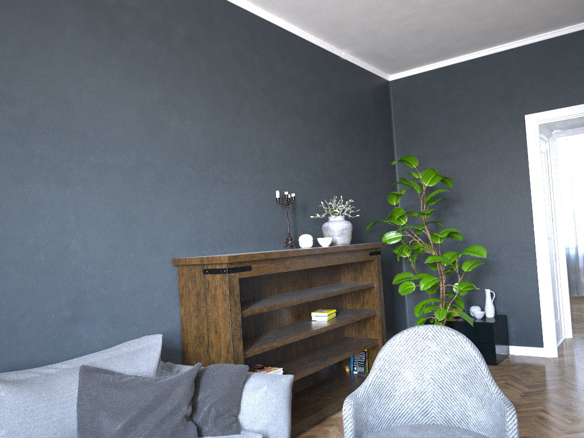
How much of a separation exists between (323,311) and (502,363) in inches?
75.0

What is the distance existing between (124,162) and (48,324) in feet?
3.06

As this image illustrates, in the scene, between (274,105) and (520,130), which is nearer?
(274,105)

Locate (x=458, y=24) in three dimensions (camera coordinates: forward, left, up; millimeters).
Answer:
(4355, -1432, 1747)

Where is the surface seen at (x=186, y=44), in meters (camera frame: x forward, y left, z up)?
(3.21, 0.67, 1.16)

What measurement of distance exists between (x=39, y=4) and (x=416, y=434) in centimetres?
260

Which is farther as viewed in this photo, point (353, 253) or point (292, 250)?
point (353, 253)

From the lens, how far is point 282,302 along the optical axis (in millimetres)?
3179

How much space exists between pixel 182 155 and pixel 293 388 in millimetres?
1893

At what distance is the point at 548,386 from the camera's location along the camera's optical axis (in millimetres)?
3841

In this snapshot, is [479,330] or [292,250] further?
[479,330]

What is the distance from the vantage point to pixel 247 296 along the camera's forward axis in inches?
135

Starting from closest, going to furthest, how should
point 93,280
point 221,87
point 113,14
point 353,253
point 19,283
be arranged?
1. point 19,283
2. point 93,280
3. point 113,14
4. point 221,87
5. point 353,253

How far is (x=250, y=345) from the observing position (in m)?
3.04

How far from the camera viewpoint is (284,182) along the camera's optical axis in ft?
12.9

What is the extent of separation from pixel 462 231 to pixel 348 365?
1884 mm

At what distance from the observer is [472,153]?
5114 mm

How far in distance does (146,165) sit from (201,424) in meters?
1.47

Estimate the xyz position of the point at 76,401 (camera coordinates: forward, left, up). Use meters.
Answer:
(2.03, 0.87, -0.70)

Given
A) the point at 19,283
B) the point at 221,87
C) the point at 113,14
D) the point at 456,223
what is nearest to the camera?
the point at 19,283

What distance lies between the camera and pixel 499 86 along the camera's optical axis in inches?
195

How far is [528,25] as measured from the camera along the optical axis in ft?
14.7

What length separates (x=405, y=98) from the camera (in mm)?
5538
